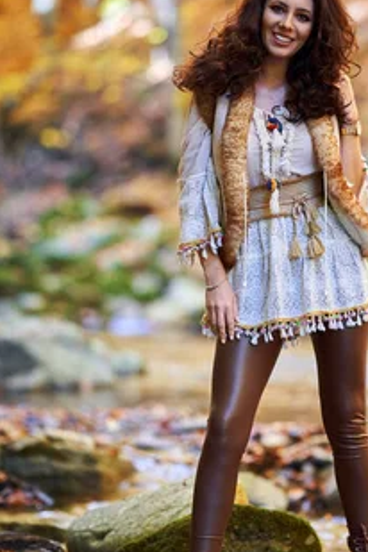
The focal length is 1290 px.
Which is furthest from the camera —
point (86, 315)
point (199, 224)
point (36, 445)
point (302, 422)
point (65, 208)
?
point (65, 208)

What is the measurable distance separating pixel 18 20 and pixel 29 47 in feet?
3.08

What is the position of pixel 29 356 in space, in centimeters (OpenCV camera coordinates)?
(-153, 80, 1282)

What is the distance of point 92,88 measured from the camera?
1154 inches

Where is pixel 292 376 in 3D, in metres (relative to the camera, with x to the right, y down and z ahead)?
(1.09, 1.01, 12.94)

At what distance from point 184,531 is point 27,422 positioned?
17.4ft

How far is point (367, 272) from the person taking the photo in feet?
13.9

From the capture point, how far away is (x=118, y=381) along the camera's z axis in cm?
1298

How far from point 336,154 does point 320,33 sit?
40cm

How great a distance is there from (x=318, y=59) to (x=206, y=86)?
385mm

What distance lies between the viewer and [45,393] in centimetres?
1237

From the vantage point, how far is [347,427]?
4229 mm

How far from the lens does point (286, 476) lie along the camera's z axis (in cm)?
789

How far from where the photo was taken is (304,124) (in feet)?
13.8

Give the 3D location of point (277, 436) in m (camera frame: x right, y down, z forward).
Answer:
(0.63, 1.09, 8.69)

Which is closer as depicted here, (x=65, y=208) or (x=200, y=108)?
(x=200, y=108)

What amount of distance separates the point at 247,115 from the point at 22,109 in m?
25.5

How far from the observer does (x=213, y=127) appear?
4189mm

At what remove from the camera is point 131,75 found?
94.1 ft

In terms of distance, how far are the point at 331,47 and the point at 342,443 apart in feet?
4.29

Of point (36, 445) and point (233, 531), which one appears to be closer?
point (233, 531)

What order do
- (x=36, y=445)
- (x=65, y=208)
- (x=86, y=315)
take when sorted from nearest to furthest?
(x=36, y=445) < (x=86, y=315) < (x=65, y=208)

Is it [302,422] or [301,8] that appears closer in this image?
[301,8]
